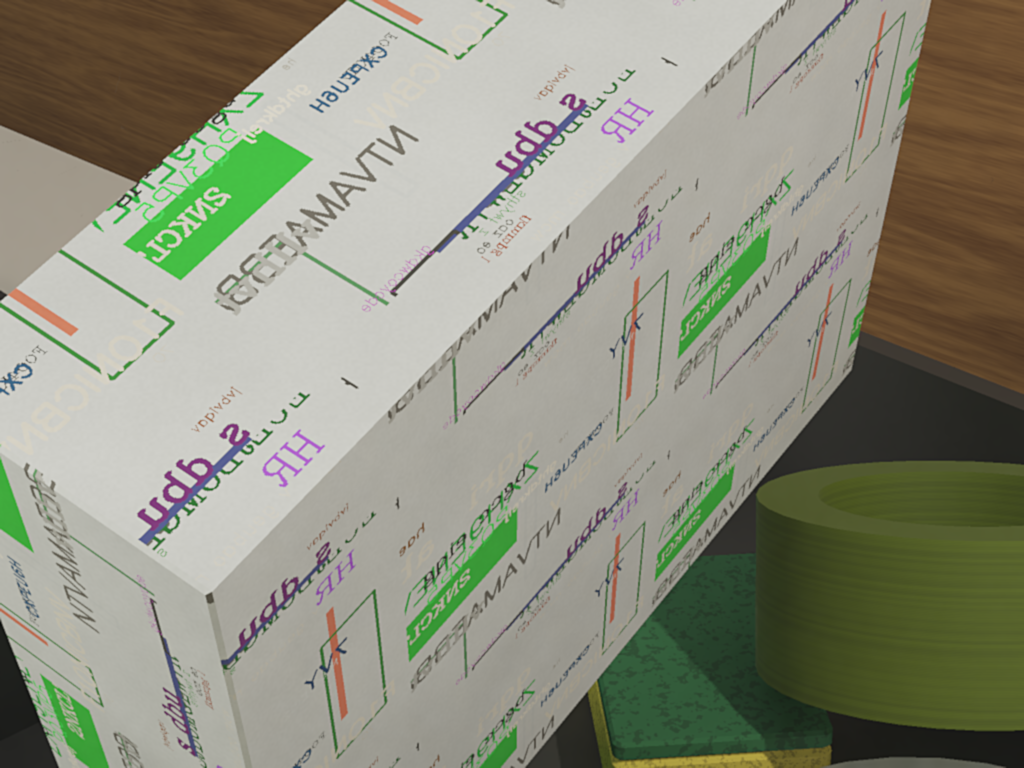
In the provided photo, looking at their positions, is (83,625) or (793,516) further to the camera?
(793,516)

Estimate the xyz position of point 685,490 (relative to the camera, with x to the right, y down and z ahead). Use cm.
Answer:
(3.9, 2.4, 47.1)

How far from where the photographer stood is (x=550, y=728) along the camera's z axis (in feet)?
1.564

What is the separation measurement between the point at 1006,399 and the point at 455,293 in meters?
0.348

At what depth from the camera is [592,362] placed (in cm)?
37.8

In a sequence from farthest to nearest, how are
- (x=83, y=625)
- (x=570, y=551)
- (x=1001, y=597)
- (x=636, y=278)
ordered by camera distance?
(x=1001, y=597)
(x=570, y=551)
(x=636, y=278)
(x=83, y=625)

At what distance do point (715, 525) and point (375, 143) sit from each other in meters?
0.191

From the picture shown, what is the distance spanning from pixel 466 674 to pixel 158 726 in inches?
2.86

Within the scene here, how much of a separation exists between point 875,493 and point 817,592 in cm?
7.3

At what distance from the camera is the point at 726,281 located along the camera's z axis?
0.419 m

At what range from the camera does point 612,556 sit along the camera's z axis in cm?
44.9

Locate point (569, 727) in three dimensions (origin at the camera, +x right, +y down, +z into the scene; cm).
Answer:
(1.7, 10.1, 61.2)

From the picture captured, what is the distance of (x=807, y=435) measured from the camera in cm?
70.3

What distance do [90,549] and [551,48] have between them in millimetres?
118

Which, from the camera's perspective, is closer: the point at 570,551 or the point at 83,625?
the point at 83,625

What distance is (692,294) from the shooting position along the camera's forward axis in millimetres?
406

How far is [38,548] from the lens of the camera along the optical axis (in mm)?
331

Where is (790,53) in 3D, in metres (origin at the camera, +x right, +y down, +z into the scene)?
(0.051, -0.061, 0.383)

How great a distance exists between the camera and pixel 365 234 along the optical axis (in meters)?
0.335

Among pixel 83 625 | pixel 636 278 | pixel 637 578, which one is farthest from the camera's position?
pixel 637 578

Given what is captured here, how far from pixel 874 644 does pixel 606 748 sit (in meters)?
0.092

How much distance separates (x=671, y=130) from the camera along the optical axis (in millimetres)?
353
